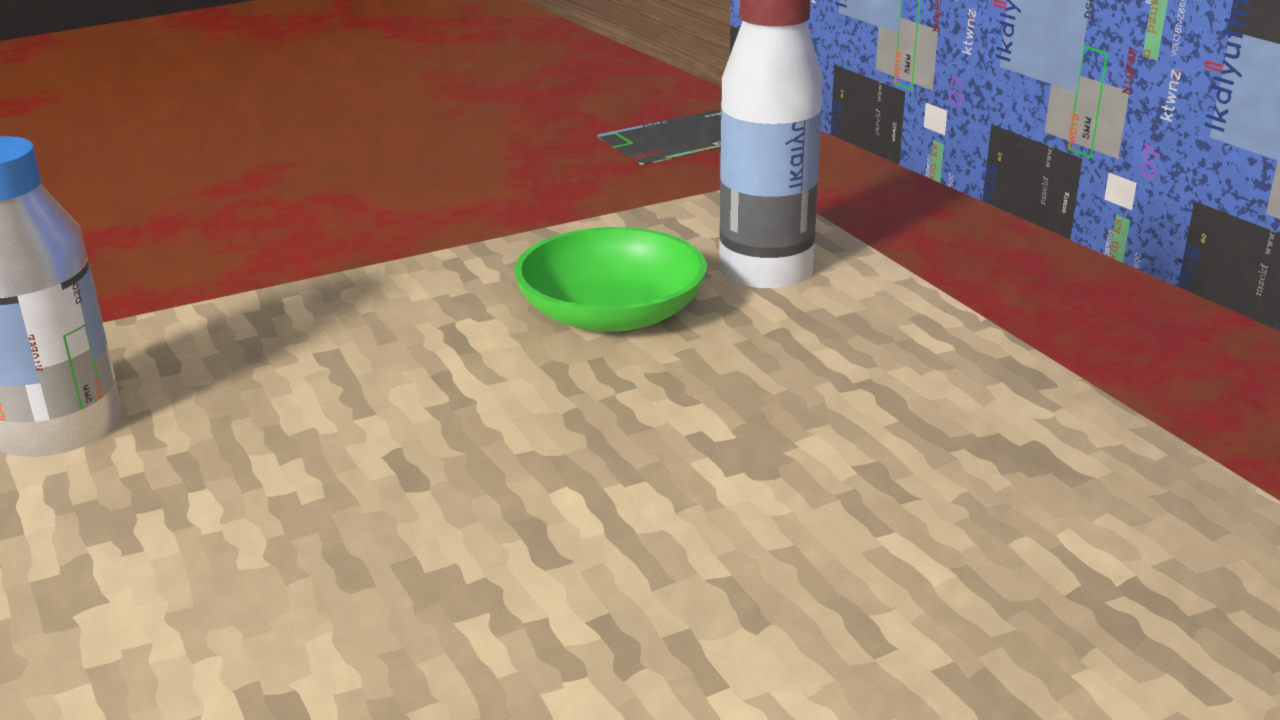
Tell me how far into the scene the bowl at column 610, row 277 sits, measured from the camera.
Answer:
Its depth is about 629 millimeters.
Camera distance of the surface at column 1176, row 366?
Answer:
The camera is 561 millimeters from the surface at column 1176, row 366.
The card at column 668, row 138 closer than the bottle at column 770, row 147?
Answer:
No.
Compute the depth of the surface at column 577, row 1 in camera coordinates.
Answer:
It's 3580 millimeters away.
